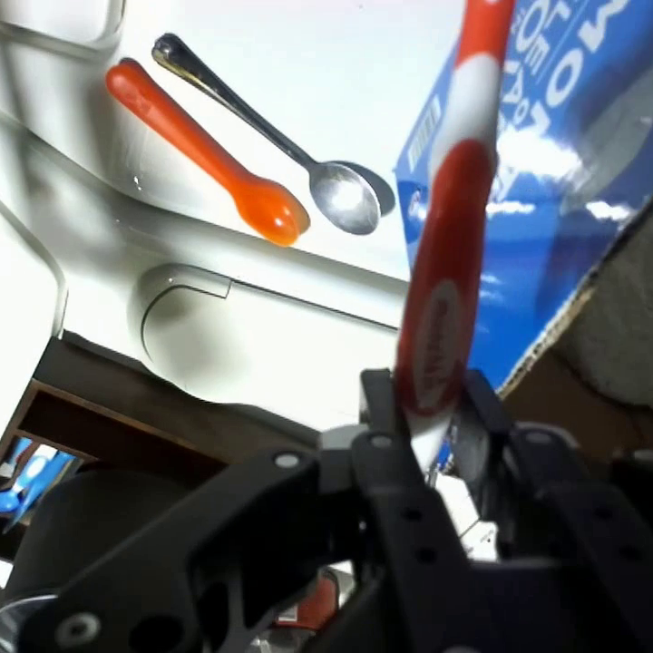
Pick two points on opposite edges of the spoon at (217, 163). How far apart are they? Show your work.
Physical span ≈ 15.8 cm
Edge pixels: (108, 71), (299, 233)
Apparent span = √((299 − 108)² + (233 − 71)²) = 250 px
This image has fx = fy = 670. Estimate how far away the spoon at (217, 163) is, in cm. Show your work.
Distance = focal length × physical span / apparent span = 670 × 15.8 / 250 = 42.3 cm
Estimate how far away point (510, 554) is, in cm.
13.1
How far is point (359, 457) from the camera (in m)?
0.12
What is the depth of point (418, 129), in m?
0.41
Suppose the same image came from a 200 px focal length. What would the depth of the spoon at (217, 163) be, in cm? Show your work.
Distance = focal length × physical span / apparent span = 200 × 15.8 / 250 = 12.6 cm
